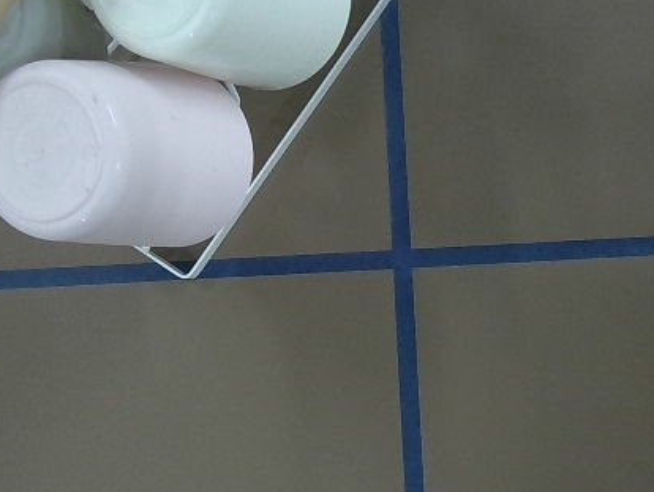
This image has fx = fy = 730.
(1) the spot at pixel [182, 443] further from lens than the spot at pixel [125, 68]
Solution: Yes.
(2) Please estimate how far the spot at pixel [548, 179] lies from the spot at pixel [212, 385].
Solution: 20.6cm.
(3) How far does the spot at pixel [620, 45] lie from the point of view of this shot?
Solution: 38.2cm.
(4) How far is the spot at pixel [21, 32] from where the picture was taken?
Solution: 24.8cm.
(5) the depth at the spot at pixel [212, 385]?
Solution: 38.7cm.
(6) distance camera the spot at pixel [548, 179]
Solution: 38.1cm.
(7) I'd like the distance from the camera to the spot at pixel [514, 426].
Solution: 37.3cm.
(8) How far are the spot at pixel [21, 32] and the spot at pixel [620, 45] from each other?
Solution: 29.1cm.
